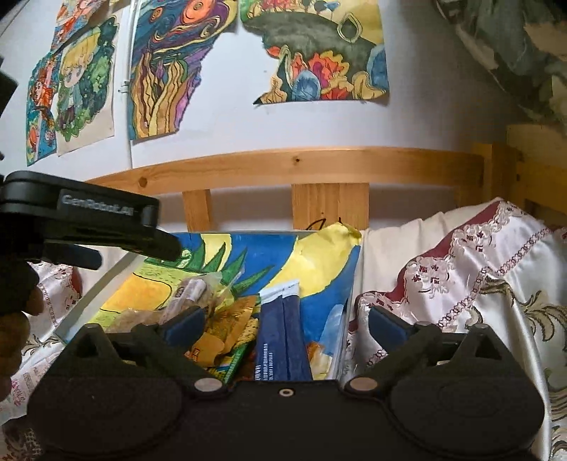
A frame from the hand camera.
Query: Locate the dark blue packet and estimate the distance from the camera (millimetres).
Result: <284, 340>, 190mm
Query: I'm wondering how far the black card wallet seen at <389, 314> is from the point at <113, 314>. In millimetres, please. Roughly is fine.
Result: I can't spot any black card wallet.
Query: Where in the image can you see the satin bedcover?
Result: <461, 270>
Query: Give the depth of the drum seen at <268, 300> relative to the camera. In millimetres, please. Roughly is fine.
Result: No drum in view, so I can't say.
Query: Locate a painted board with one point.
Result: <319, 262>
